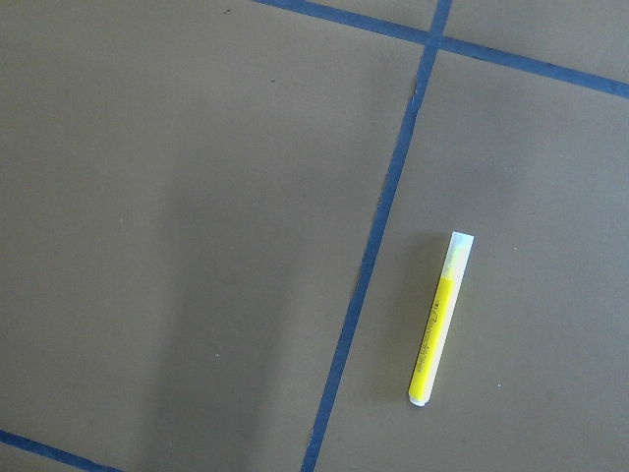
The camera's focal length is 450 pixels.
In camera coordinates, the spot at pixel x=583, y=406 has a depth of 13.4 inches.
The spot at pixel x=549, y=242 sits 13.4 inches from the camera.
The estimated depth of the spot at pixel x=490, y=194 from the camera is 13.5 inches.
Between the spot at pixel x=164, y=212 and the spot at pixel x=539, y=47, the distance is 12.2 inches.
